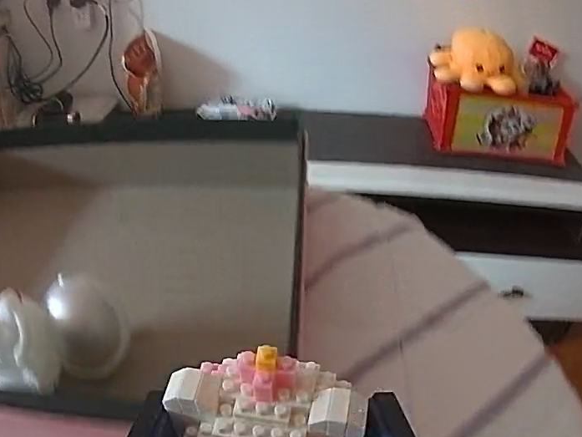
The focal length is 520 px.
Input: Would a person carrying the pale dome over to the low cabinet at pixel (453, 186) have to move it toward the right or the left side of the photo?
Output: Right.
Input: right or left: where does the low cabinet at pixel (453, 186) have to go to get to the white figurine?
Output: Left.
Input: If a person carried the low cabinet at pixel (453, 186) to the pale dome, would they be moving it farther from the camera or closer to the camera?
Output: Closer.
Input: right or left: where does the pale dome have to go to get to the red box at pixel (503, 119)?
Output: Right.
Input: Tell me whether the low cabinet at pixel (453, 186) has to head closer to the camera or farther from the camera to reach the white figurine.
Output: Closer.
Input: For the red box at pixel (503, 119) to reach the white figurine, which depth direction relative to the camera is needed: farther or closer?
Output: Closer.
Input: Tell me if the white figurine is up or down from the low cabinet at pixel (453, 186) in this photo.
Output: Down.
